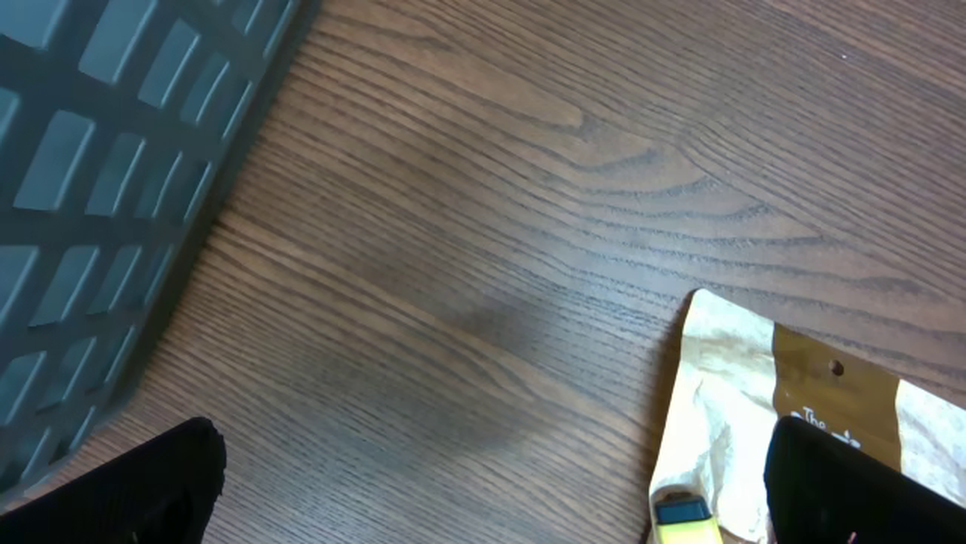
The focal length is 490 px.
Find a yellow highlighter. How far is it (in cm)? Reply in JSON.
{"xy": [679, 520], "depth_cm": 21.0}
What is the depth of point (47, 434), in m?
0.18
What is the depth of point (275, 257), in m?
0.24
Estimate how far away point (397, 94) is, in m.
0.24
